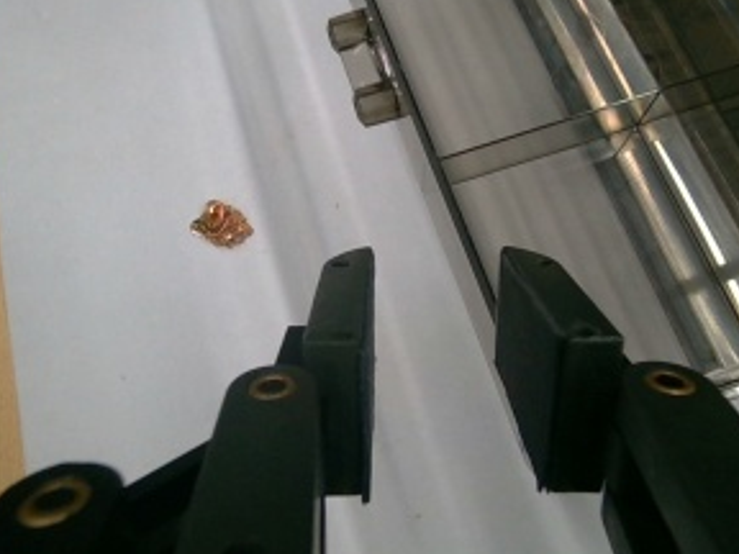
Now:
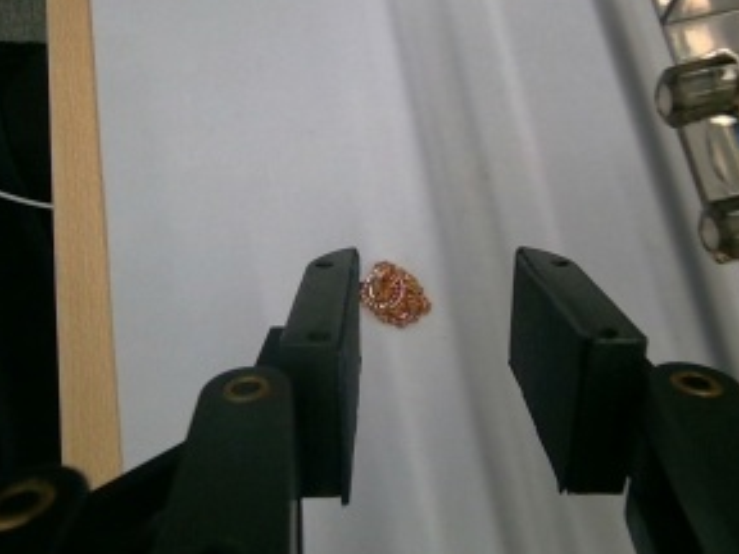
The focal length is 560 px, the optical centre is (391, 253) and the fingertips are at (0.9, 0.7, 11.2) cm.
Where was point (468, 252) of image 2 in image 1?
[280, 189]
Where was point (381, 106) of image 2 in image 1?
[209, 94]
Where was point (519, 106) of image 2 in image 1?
[314, 85]
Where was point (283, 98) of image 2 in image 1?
[133, 95]
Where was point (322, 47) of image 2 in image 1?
[161, 56]
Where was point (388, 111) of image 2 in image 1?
[215, 97]
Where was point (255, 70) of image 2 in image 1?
[110, 76]
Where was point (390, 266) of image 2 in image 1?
[218, 203]
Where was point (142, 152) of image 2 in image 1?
[23, 148]
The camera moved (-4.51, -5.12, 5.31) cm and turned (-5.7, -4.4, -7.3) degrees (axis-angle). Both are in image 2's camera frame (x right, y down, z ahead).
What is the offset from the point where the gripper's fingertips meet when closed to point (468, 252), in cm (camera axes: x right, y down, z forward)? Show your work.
Same point in image 1: (280, 189)
Lens distortion: small
Corrected for the turn = (280, 189) rotated by (5.7, 4.4, 7.3) degrees = (335, 122)
Disparity in x = 335 - 468 = -133 px
Pixels from centre = 335 - 391 = -56 px
Depth = (focal length * move right - pixels from centre * move ahead) / disparity = (560 * (-4.51) - (-56) * 5.31) / (-133) = (-2525.6 - (-297.36)) / (-133) = -2228.24 / (-133) = 16.8 cm
Right of the camera = (x - centre x) * depth / focal length = (468 - 391) * 16.8 / 560 = 2.3 cm
Down from the camera = (y - centre y) * depth / focal length = (252 - 253) * 16.8 / 560 = 0.0 cm
From the fingertips = (right, down, depth) - fingertips = (2.3, 0.0, 16.8) - (0.9, 0.7, 11.2) = (1.4, -0.7, 5.6) cm
Would the fingertips close on that exact spot? no
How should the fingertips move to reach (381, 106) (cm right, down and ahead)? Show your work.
Same point in image 1: (209, 94)
Lens distortion: small
Corrected for the turn = (209, 94) rotated by (5.7, 4.4, 7.3) degrees = (275, 16)
Disparity in x = 275 - 381 = -106 px
Pixels from centre = 275 - 391 = -116 px
Depth = (focal length * move right - pixels from centre * move ahead) / disparity = (560 * (-4.51) - (-116) * 5.31) / (-106) = (-2525.6 - (-615.96)) / (-106) = -1909.64 / (-106) = 18.0 cm
Right of the camera = (x - centre x) * depth / focal length = (381 - 391) * 18.0 / 560 = -0.3 cm
Down from the camera = (y - centre y) * depth / focal length = (106 - 253) * 18.0 / 560 = -4.7 cm
From the fingertips = (right, down, depth) - fingertips = (-0.3, -4.7, 18.0) - (0.9, 0.7, 11.2) = (-1.2, -5.4, 6.8) cm
Would the fingertips close on that exact spot? no
